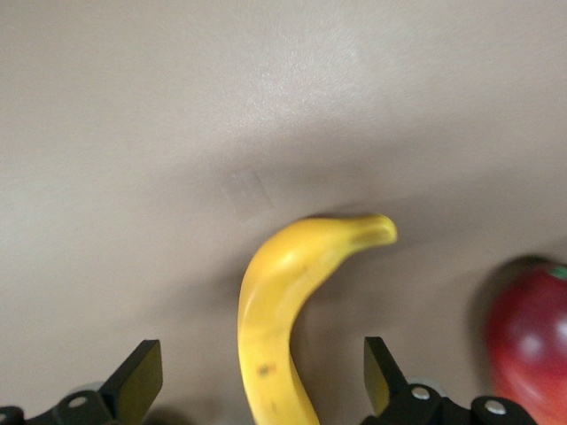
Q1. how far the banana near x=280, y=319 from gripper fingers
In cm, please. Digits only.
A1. 2.7

